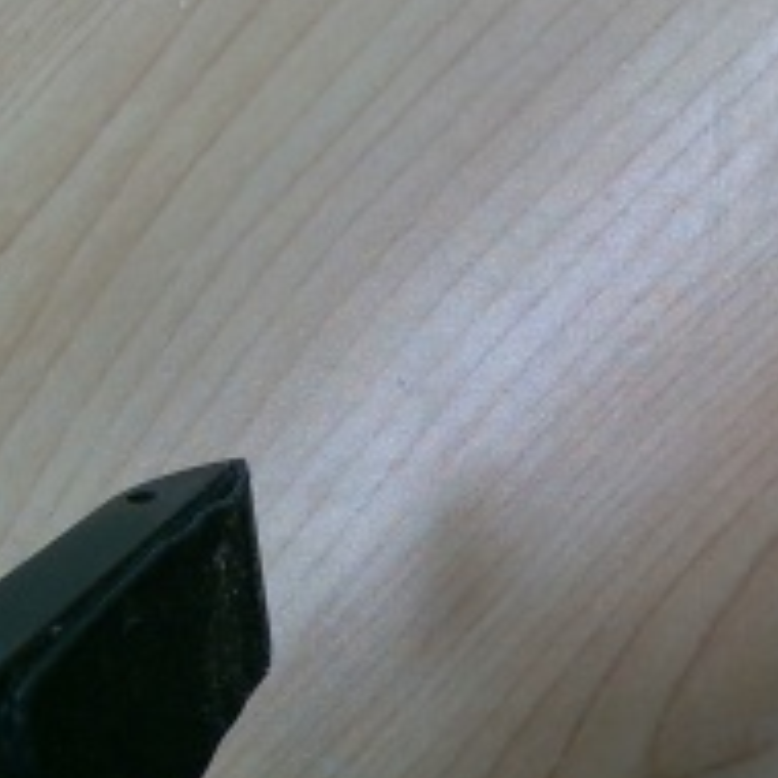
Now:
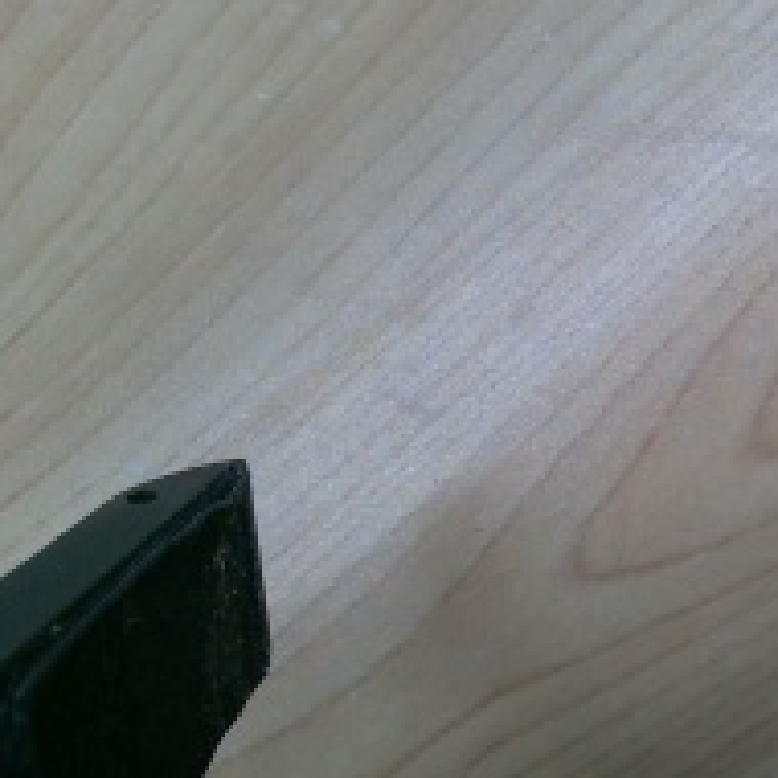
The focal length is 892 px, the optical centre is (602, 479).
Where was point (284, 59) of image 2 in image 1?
[162, 424]
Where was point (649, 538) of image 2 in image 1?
out of view
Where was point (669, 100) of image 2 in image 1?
[533, 442]
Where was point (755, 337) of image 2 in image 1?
[640, 671]
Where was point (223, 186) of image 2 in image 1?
hidden
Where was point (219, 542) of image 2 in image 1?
on the gripper
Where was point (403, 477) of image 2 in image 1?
out of view
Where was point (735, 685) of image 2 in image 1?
out of view
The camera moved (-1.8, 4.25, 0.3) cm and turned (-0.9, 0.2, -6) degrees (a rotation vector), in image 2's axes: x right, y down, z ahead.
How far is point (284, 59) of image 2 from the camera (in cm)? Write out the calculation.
Same point in image 1: (162, 424)
Lens distortion: small
Without the rotation = (162, 424) rotated by (0.9, -0.2, 6) degrees = (166, 364)
Shift in y = 364 - 59 = 305 px
Pixels from centre = 364 - 479 = -115 px
Depth = (focal length * move down - pixels from centre * move ahead) / shift = (892 * 4.25 - (-115) * 0.3) / 305 = (3791 - (-34.5)) / 305 = 3825.5 / 305 = 12.5 cm
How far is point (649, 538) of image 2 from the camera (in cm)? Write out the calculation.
Same point in image 1: out of view, so can't triangulate
Depth: about 11.7 cm
